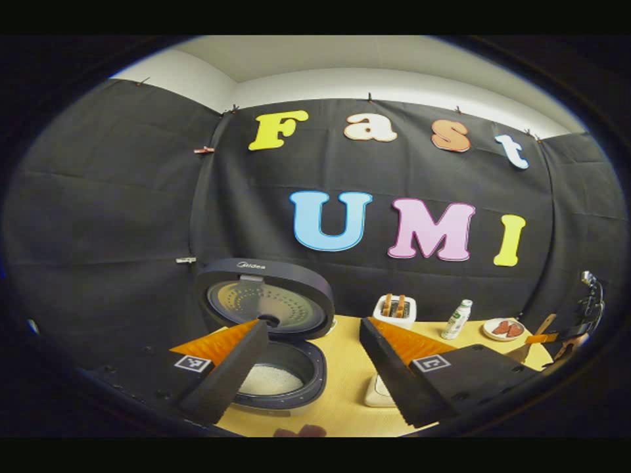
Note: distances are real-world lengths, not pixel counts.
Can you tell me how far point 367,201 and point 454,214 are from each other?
0.378 meters

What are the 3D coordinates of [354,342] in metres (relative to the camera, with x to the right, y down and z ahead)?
(0.122, 0.375, 0.568)

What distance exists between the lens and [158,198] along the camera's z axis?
0.796 m

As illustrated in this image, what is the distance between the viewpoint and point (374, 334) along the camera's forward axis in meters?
0.115

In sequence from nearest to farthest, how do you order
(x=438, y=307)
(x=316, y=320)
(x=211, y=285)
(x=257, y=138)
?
(x=211, y=285) < (x=316, y=320) < (x=438, y=307) < (x=257, y=138)

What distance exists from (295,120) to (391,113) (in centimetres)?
45.7

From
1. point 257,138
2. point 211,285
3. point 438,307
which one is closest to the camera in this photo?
point 211,285

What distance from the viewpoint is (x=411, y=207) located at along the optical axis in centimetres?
76.9

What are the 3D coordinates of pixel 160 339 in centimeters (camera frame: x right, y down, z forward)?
(-85.7, 64.4, 78.7)

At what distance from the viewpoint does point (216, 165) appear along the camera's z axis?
3.158 ft

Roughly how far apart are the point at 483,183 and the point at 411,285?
0.610 metres

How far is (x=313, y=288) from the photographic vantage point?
10.38 inches

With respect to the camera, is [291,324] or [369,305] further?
[369,305]

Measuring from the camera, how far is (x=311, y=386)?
24.1 cm

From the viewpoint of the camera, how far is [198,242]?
0.989 meters

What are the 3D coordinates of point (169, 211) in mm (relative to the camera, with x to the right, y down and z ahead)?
(-735, -147, 863)

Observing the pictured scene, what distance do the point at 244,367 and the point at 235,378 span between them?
13mm

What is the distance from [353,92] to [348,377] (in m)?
1.298

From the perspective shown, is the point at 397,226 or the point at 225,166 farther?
the point at 225,166

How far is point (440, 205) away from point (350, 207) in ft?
1.240

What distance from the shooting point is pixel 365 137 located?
80.0cm

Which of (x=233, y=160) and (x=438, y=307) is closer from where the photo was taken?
(x=438, y=307)

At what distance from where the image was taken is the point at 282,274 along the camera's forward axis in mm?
260
